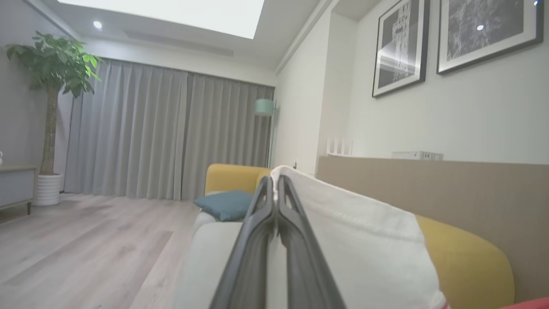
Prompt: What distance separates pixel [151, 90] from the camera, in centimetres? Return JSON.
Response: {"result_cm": 325}

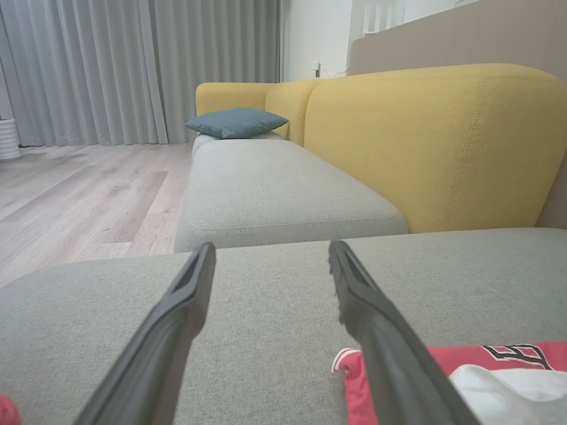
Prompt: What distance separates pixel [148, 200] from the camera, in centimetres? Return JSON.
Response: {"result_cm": 167}

